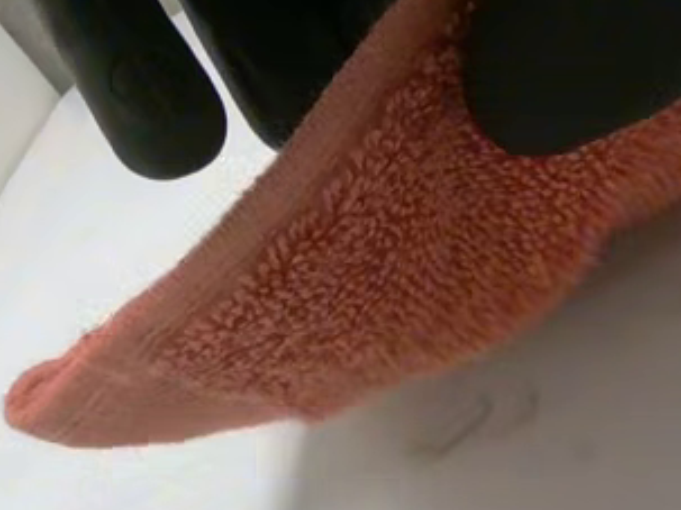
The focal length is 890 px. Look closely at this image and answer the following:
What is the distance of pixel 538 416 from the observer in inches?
6.51

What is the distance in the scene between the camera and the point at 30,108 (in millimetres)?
652

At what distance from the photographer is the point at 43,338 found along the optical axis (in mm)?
348

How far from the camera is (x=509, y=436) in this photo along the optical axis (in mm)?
167

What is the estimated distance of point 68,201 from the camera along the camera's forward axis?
46.8cm

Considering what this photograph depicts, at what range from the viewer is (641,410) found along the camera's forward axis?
0.503ft

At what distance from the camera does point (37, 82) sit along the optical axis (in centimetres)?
68.2

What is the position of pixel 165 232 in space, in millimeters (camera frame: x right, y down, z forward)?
(-69, -10, 357)

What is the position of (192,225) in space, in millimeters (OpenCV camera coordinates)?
(-57, -12, 348)

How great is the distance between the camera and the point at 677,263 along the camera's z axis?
0.169 meters

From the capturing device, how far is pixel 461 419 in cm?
17.6
